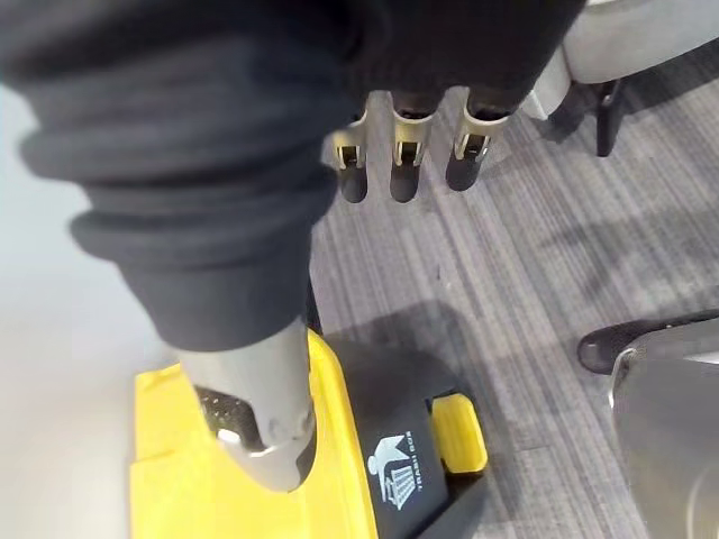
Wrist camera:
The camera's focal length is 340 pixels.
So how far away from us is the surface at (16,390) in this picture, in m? Around 0.387 m.
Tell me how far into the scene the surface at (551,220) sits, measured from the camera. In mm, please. I'd estimate 582 mm.
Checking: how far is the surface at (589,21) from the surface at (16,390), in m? 0.698 m or so.
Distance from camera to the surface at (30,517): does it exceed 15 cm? Yes.
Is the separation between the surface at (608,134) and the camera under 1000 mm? Yes.
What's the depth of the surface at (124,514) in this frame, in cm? Roughly 41.2 cm from the viewpoint.
